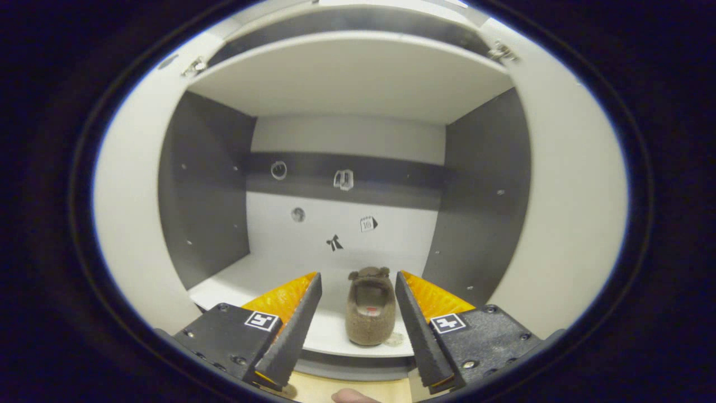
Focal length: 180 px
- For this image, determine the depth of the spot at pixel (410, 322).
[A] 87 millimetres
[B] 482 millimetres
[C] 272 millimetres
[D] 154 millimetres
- [A]
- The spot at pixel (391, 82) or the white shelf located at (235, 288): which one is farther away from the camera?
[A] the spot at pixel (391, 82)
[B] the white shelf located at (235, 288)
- [B]
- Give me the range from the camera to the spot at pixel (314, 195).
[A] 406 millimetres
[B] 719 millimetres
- [A]
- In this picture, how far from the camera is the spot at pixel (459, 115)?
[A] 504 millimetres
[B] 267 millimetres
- [B]
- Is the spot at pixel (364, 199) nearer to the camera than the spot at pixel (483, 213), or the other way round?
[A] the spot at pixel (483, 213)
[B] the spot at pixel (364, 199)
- [A]
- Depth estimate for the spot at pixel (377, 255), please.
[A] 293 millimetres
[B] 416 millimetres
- [B]
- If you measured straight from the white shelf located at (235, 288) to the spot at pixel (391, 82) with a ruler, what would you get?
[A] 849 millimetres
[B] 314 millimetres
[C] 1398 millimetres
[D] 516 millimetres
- [D]
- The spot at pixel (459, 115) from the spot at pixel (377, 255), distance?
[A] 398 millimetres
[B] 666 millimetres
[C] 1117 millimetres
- [A]
